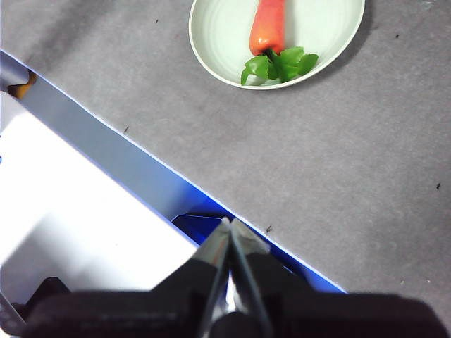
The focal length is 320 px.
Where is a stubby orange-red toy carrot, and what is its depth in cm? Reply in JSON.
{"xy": [268, 27], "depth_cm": 34.1}
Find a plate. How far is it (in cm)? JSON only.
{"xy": [323, 26], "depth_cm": 36.3}
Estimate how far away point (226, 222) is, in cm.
12.9
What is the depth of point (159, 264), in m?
0.349
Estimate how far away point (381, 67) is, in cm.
33.7
